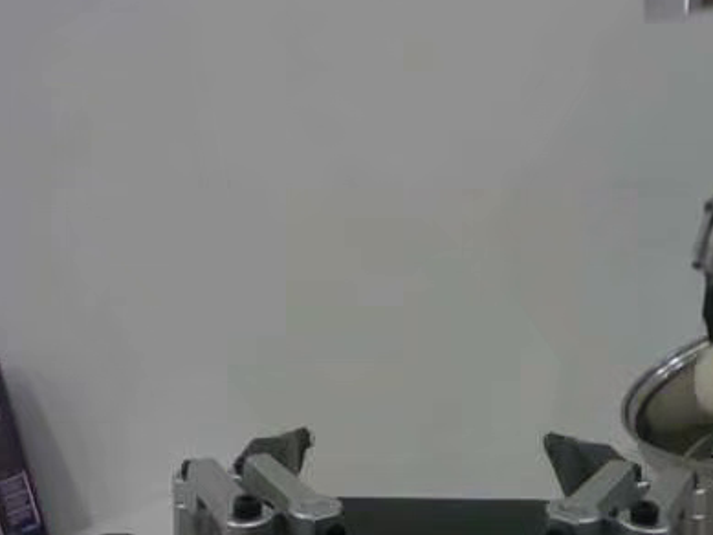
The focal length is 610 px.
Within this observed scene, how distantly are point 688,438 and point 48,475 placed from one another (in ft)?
2.504

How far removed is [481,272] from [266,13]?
1.259 feet

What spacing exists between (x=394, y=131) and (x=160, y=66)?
11.45 inches

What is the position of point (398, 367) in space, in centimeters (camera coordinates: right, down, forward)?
(5.1, 11.9, 71.3)

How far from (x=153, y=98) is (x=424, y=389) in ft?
1.552

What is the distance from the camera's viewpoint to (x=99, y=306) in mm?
778

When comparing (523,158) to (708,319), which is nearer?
(708,319)

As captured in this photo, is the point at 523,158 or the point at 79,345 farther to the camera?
the point at 79,345

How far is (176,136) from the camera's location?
74.3 cm

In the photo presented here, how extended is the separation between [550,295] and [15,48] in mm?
709

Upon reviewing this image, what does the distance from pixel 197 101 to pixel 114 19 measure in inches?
5.51

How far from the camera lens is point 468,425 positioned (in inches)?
27.70

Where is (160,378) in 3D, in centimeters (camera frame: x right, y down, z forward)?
(-24.3, 13.9, 77.0)

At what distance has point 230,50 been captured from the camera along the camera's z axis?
722 mm

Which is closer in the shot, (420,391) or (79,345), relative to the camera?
(420,391)

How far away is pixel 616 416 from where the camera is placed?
0.668 metres

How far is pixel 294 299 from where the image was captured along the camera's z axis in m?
0.730

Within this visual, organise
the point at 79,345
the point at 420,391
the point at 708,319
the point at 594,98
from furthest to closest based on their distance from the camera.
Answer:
the point at 79,345 → the point at 420,391 → the point at 594,98 → the point at 708,319

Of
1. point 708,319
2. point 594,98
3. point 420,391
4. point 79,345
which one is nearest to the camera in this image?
point 708,319

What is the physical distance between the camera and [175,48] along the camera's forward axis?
736 mm

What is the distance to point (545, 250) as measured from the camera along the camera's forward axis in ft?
2.188

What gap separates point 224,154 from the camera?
733 mm

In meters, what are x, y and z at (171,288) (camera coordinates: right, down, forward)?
(-0.224, 0.027, 0.758)
